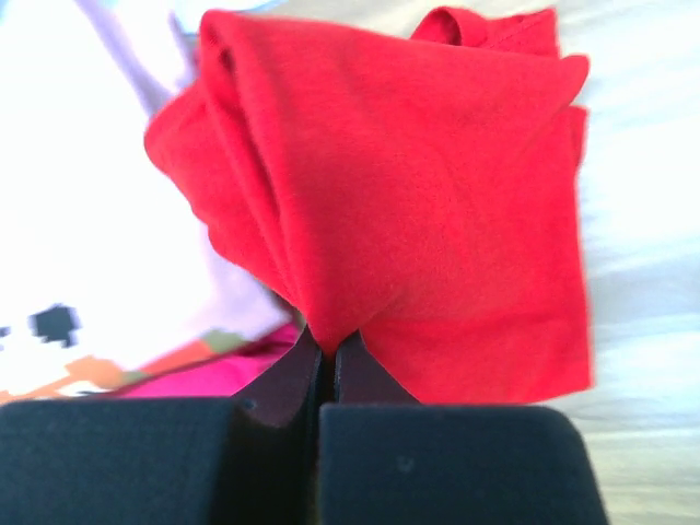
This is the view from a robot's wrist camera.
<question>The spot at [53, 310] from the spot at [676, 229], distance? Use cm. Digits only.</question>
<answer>34.9</answer>
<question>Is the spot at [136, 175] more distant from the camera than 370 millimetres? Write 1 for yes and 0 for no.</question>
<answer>0</answer>
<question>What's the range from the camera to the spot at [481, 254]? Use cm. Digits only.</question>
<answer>20.1</answer>
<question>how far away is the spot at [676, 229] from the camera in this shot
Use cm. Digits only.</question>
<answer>23.5</answer>
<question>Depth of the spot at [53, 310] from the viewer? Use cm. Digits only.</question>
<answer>23.5</answer>
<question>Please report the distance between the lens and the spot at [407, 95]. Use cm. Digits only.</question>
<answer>17.9</answer>
